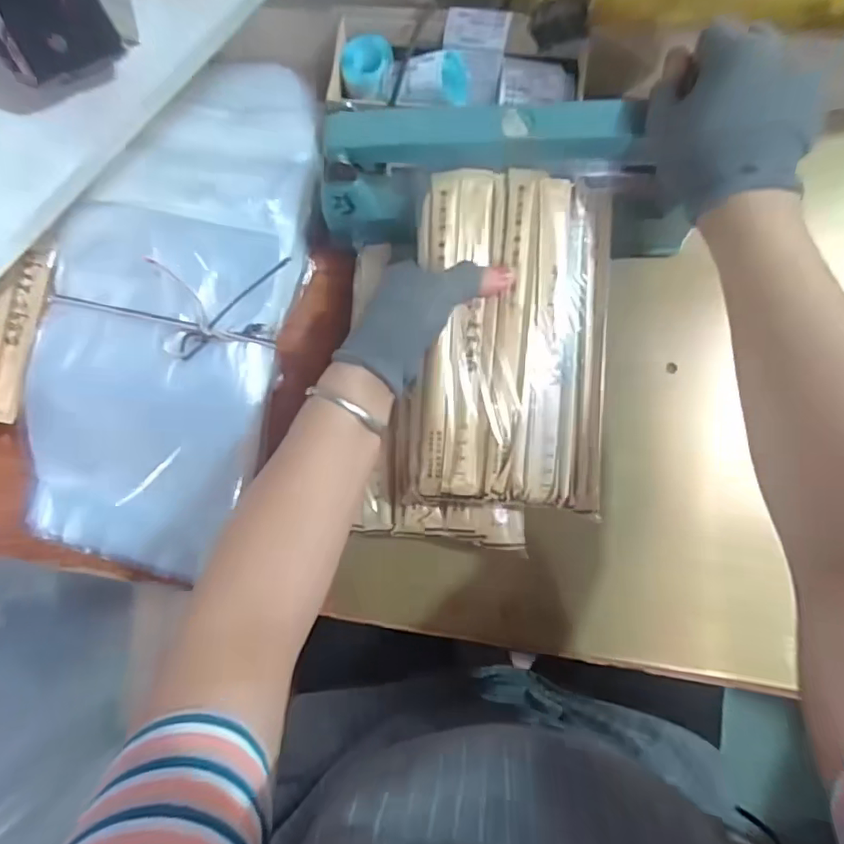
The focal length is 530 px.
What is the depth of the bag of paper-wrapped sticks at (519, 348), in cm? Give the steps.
Opposite edges: (519, 169), (501, 504)
Physical size ≈ 24.3 cm
Apparent size = √((519 − 501)² + (504 − 169)²) = 335 px
Depth = focal length × physical size / apparent size = 530 × 24.3 / 335 = 38.4 cm
